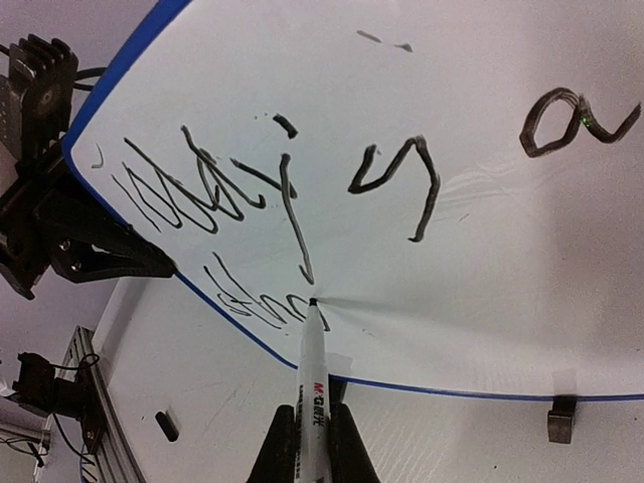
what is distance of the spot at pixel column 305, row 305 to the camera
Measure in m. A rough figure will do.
0.15
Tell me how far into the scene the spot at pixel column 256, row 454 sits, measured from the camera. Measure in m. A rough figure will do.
0.25
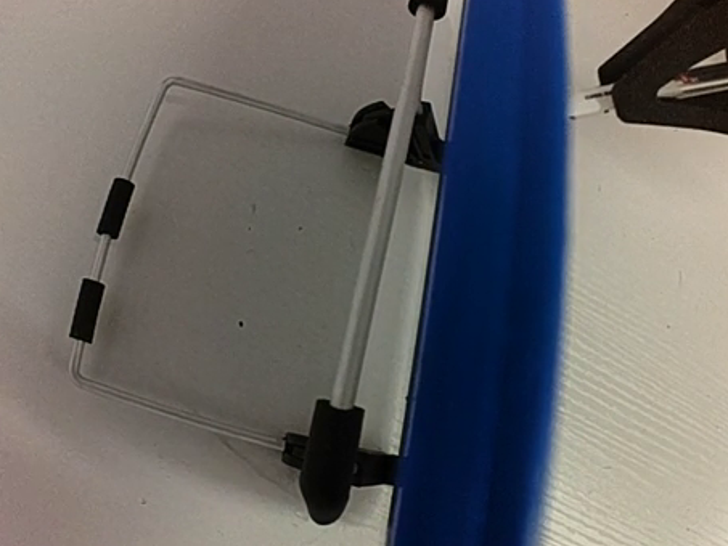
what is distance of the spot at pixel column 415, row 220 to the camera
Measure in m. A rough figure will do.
0.27
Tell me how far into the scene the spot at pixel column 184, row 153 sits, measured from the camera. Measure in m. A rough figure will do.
0.26
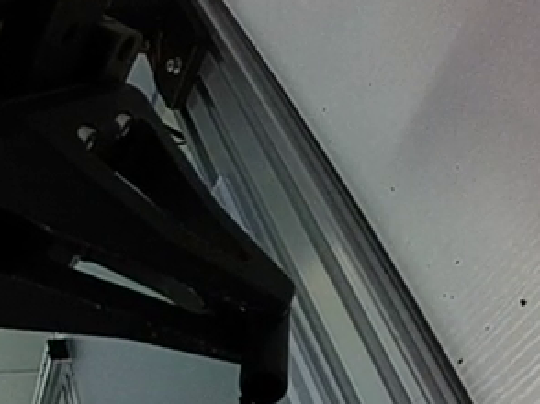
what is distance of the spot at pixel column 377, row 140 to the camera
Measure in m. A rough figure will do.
0.31
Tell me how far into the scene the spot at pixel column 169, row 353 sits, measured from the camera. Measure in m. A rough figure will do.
0.50
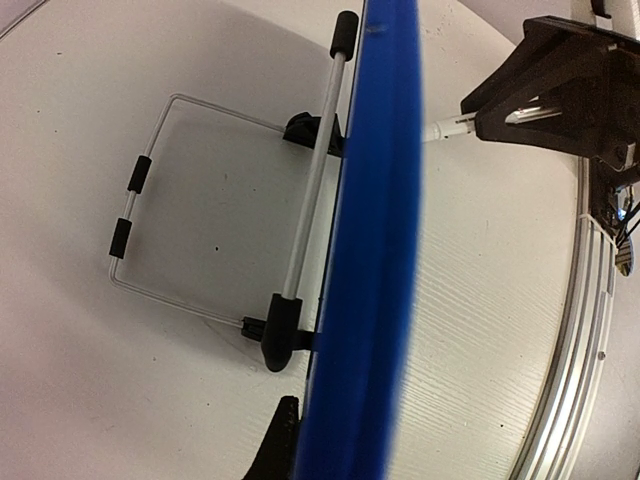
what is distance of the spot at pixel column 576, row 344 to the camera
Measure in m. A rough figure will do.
0.29
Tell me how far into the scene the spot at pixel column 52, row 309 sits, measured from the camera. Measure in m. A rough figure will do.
0.19
